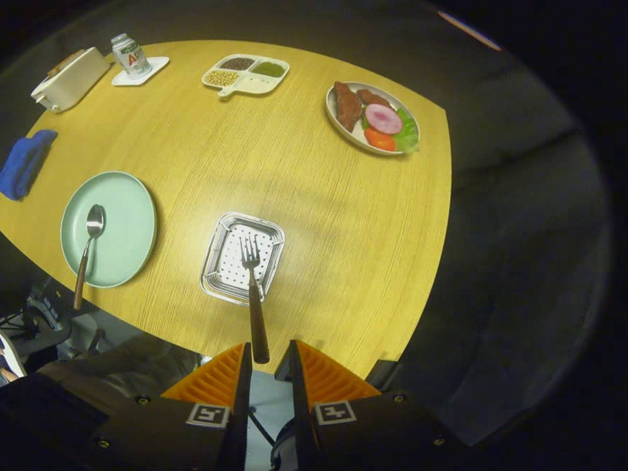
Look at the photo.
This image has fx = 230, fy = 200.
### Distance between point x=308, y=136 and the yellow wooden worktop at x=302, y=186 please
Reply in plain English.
A straight line from point x=308, y=136 to the yellow wooden worktop at x=302, y=186 would be 4.4 inches long.

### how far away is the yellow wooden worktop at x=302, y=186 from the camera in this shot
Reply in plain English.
The camera is separated from the yellow wooden worktop at x=302, y=186 by 14.1 inches.

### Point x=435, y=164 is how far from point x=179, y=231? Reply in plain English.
The 3D distance between point x=179, y=231 and point x=435, y=164 comes to 20.1 inches.

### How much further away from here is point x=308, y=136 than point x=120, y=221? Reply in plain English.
Subtracting the depth of point x=120, y=221 from that of point x=308, y=136 gives 3.7 inches.

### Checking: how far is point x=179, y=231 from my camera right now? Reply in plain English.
Point x=179, y=231 appears at a camera distance of 12.2 inches.

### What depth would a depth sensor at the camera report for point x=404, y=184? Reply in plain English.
The estimated depth of point x=404, y=184 from the camera is 15.8 inches.

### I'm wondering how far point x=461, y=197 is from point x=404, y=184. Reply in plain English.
The Euclidean distance from point x=404, y=184 to point x=461, y=197 measures 8.9 inches.

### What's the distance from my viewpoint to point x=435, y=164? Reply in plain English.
Point x=435, y=164 sits 17.0 inches from the camera.

